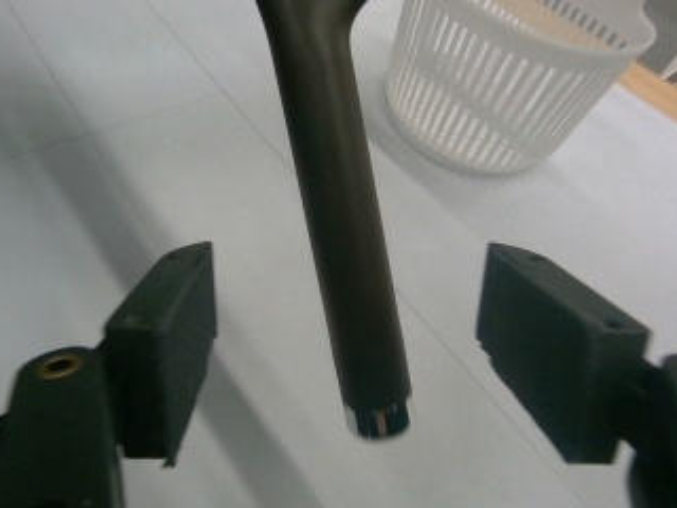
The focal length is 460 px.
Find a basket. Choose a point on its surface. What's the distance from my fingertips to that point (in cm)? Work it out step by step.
Where the fingertips would meet: at (342, 280), depth ≈ 11.2 cm
Basket: at (504, 85), depth ≈ 24.2 cm
Ahead = object depth - fingertip depth = 24.2 - 11.2 = 13.0 cm
Right of the fingertips ≈ 9.6 cm
Down from the fingertips ≈ -9.5 cm
Straight-line distance = √(ahead² + right² + down²) = √(13.0² + 9.6² + (-9.5)²) = 18.7 cm
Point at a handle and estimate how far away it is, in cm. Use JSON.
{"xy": [335, 191], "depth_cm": 10.4}
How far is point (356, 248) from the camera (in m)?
0.105
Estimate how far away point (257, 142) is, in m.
0.290
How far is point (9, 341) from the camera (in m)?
0.200
